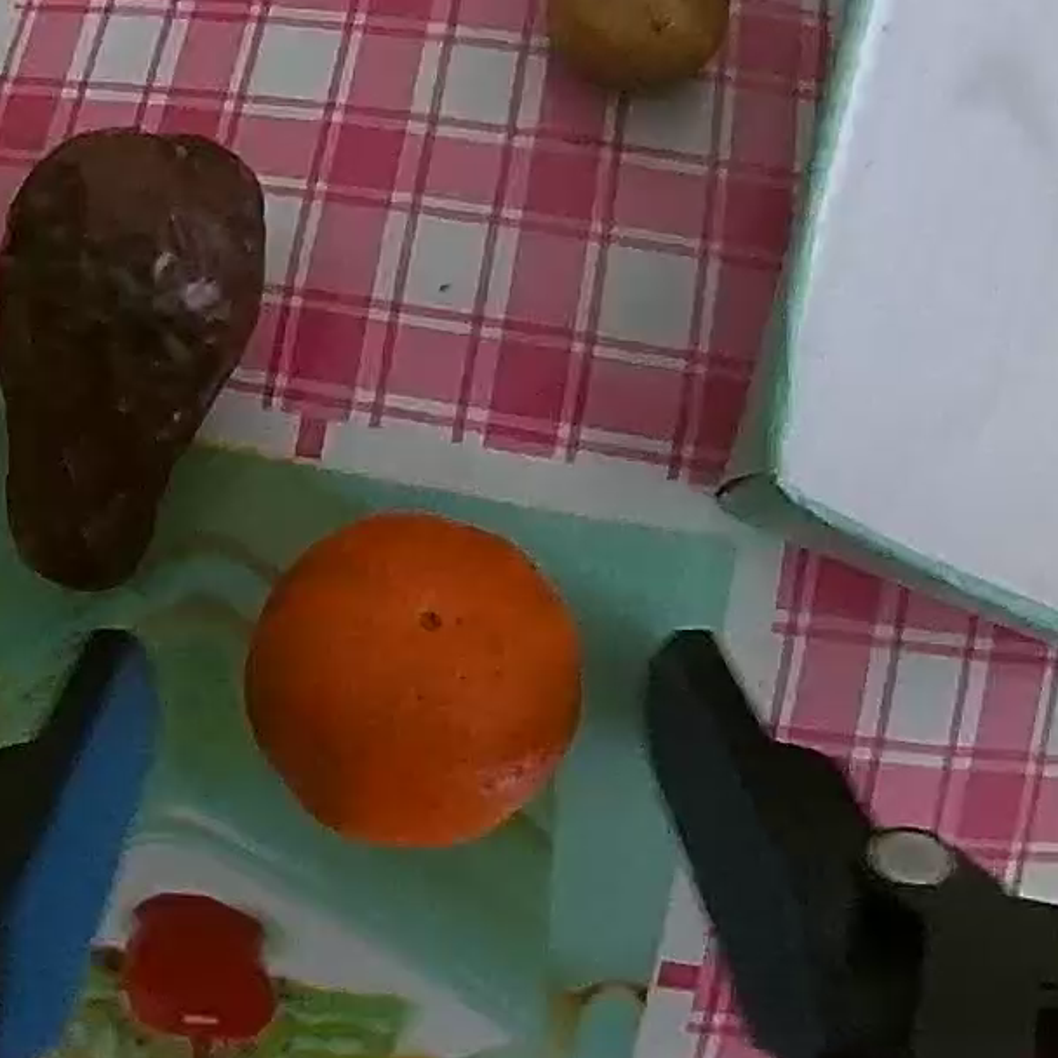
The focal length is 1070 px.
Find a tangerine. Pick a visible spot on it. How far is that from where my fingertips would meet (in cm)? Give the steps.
Where the fingertips would meet: pixel (400, 674), depth ≈ 12.9 cm
Tangerine: pixel (411, 672), depth ≈ 10.0 cm
Ahead = object depth - fingertip depth = 10.0 - 12.9 = -2.9 cm
Right of the fingertips ≈ 0.1 cm
Down from the fingertips ≈ -0.8 cm
Distance = √(ahead² + right² + down²) = √((-2.9)² + 0.1² + (-0.8)²) = 3.0 cm
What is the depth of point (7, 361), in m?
0.12
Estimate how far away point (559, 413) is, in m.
0.13
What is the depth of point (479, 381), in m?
0.13
